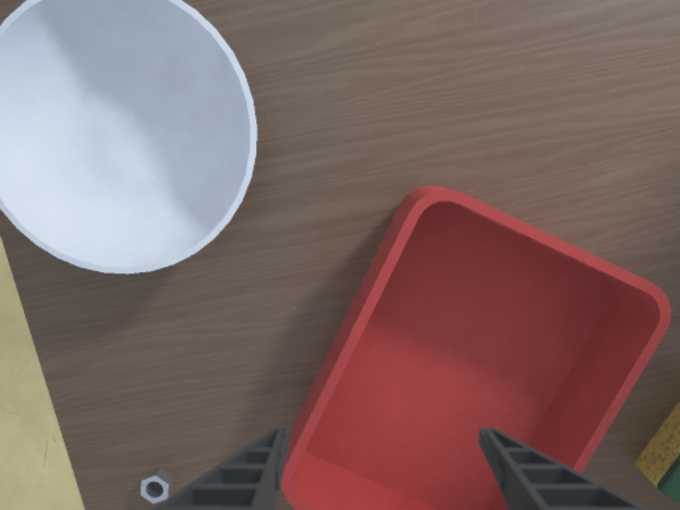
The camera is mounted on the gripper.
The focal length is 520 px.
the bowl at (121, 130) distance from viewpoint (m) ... 0.273
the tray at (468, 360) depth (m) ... 0.291
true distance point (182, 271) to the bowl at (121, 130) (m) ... 0.081
